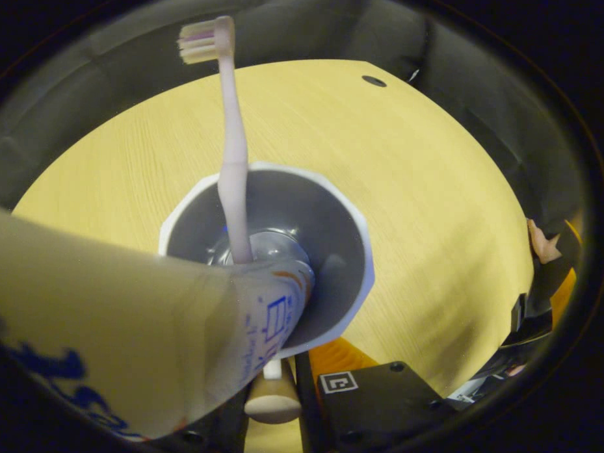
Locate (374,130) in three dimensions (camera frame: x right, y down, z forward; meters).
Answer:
(0.128, -0.181, 0.299)

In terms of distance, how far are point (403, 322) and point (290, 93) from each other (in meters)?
0.44

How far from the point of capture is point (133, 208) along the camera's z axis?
20.1 centimetres

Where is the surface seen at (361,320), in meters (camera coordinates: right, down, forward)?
(0.072, 0.119, 0.209)

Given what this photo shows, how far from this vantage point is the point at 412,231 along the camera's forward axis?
25.3 cm

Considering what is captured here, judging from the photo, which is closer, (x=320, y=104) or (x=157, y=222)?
(x=157, y=222)

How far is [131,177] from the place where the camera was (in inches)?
8.29

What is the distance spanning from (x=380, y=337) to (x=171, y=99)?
1.775ft

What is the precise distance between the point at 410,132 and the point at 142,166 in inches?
18.01

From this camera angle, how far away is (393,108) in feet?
1.11

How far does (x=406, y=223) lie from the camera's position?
0.835 feet

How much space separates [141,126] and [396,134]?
1.451 feet

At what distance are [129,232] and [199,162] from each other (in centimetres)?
13.7

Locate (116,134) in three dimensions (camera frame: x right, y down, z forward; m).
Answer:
(-0.323, -0.200, 0.224)

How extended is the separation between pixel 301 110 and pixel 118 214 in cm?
32.1

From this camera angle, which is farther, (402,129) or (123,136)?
(402,129)

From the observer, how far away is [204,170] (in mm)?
229

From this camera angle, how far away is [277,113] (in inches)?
10.87

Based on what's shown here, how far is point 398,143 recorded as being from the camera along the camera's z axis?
0.987 feet

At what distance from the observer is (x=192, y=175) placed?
22.5 cm
